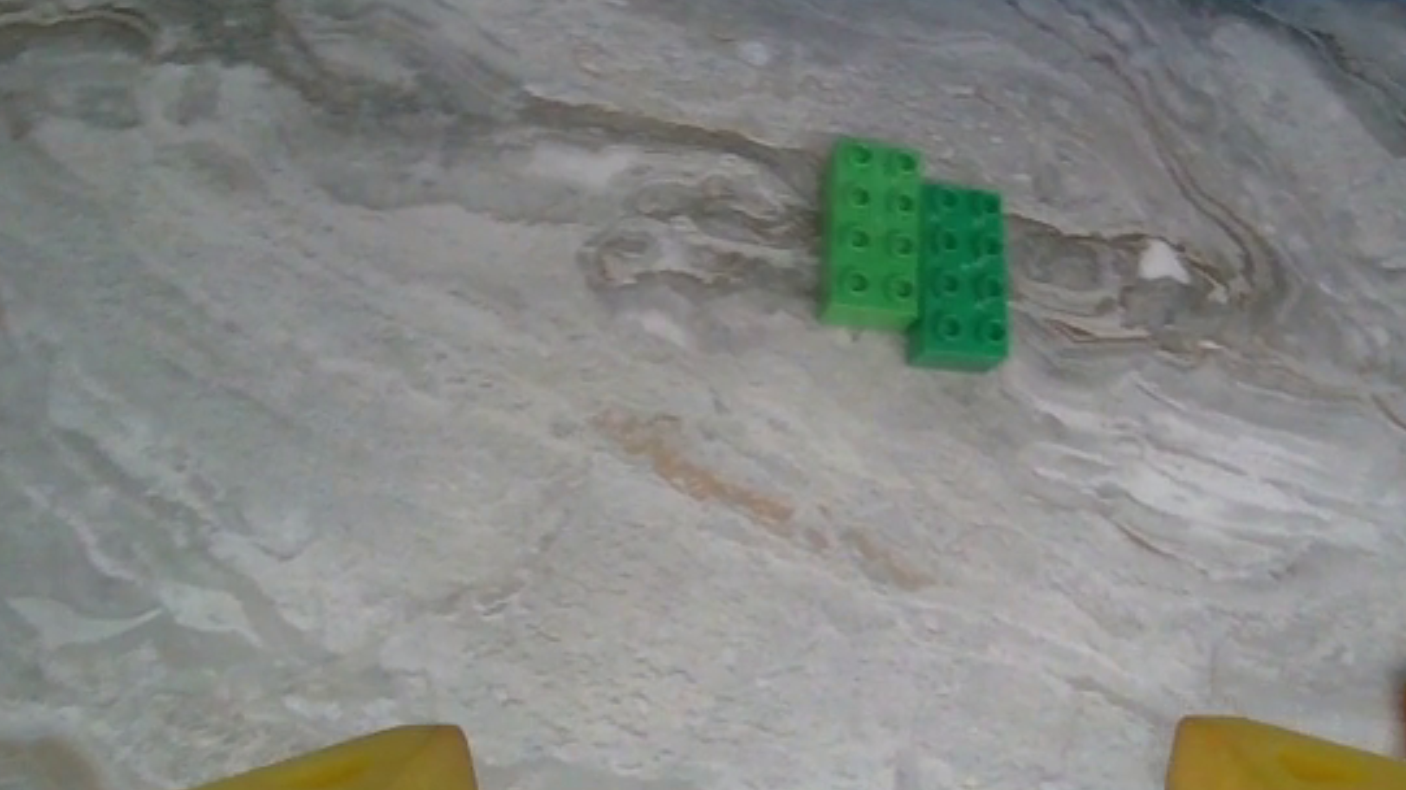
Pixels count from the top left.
1. Is the green lego at (960, 333)'s pixel x-coordinate less than half the image width?
No
2. Which direction, right or left, would you tug the green lego at (960, 333) to get it farther from the middle of the image?
Right
